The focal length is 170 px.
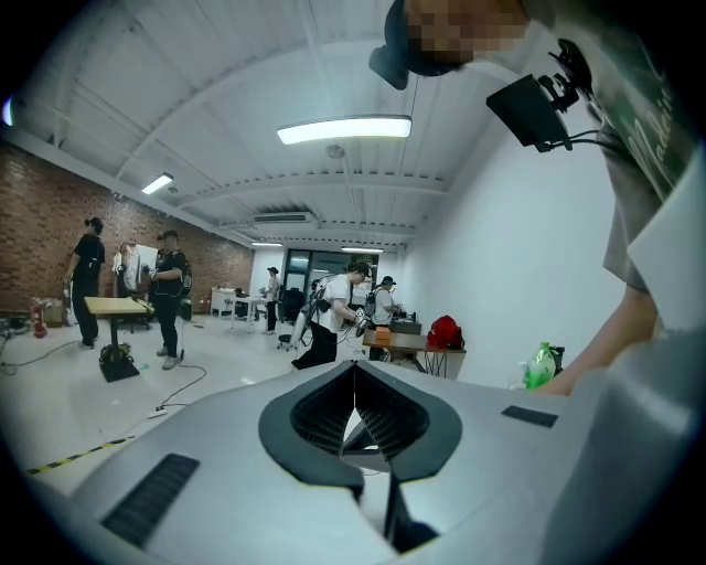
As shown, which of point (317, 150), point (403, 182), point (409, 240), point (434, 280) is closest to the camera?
point (317, 150)

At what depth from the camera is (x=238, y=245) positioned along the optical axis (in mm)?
4769

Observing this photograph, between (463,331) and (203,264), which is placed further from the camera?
(203,264)

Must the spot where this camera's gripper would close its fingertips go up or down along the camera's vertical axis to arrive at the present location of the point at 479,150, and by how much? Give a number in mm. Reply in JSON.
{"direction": "up", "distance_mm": 1374}

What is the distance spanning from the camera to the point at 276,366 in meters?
2.094

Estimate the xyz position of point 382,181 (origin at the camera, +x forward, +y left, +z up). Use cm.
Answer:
(215.7, -44.2, 143.6)

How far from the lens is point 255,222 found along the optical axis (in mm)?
3342

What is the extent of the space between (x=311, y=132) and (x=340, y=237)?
3331 millimetres

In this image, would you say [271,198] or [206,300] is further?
[206,300]

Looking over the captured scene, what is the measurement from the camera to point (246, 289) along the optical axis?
4973mm

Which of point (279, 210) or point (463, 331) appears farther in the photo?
point (279, 210)

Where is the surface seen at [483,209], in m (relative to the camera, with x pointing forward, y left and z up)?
(1.226, -1.214, 0.669)

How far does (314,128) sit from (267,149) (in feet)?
3.677

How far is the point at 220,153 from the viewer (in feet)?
5.480

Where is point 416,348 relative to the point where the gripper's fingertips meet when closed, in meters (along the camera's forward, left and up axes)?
(1.294, -0.584, -0.550)

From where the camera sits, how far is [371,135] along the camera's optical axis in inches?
45.42

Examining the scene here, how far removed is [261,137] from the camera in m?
1.522

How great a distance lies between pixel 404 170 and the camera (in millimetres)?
2029

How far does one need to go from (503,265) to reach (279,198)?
11.937 ft

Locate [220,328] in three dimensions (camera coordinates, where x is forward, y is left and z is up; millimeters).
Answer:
(3132, 2952, -1048)

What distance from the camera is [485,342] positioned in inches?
41.80

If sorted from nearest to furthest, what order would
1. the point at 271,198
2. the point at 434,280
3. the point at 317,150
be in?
the point at 317,150, the point at 434,280, the point at 271,198

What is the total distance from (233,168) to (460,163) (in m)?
3.268

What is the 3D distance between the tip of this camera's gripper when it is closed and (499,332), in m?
1.366

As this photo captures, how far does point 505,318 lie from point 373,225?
348.1 cm

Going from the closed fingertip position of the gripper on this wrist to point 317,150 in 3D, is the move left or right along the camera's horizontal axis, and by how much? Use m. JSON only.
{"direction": "left", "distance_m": 0.446}

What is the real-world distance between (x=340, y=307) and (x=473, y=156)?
2.157 meters
